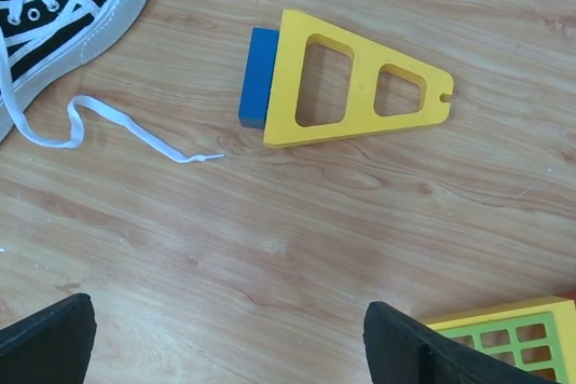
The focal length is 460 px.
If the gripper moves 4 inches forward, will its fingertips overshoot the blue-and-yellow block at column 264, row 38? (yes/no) no
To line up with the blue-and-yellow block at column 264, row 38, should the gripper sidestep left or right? right
